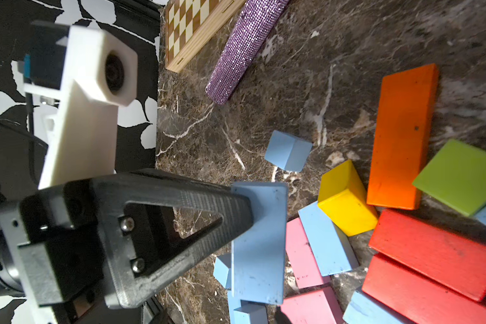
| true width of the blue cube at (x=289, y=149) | 4 cm |
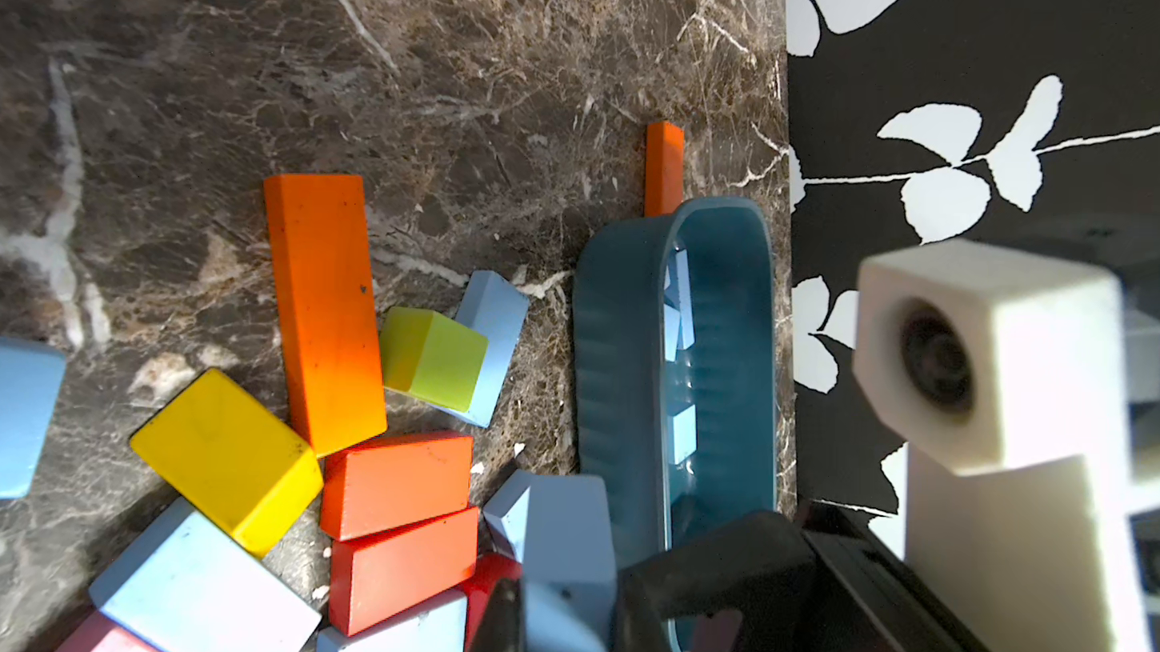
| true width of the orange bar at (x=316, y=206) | 3 cm |
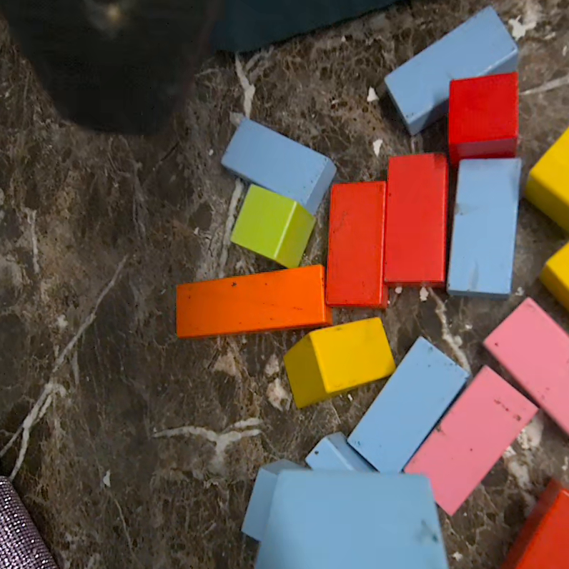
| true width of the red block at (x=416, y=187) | 3 cm |
